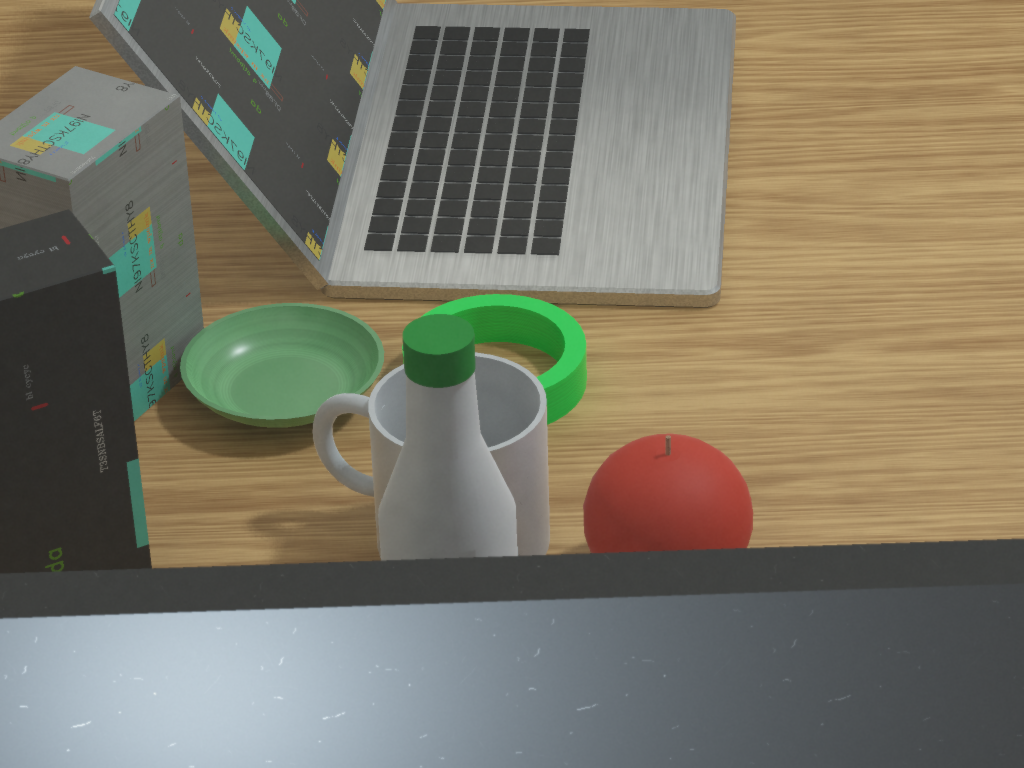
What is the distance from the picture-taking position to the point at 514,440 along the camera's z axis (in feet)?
4.797

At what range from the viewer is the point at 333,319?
1.668 m

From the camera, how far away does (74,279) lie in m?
1.400

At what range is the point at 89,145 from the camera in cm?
153.9

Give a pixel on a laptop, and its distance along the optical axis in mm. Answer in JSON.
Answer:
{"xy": [460, 140], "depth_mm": 1832}

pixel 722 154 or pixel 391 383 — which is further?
pixel 722 154

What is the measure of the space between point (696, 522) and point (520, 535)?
97mm

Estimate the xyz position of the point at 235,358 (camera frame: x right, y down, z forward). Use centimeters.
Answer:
(-15.0, -1.4, 166.1)

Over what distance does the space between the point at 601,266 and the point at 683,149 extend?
0.445 feet

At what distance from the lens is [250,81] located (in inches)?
68.51

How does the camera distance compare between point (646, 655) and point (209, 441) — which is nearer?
point (646, 655)

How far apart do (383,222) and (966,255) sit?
333 millimetres

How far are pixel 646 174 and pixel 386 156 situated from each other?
156 mm

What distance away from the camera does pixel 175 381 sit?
65.02 inches

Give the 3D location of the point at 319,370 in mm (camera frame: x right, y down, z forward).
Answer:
(-104, -7, 1655)

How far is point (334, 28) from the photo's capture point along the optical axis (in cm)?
187.4

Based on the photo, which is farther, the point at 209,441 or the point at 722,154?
the point at 722,154

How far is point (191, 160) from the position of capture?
1847mm
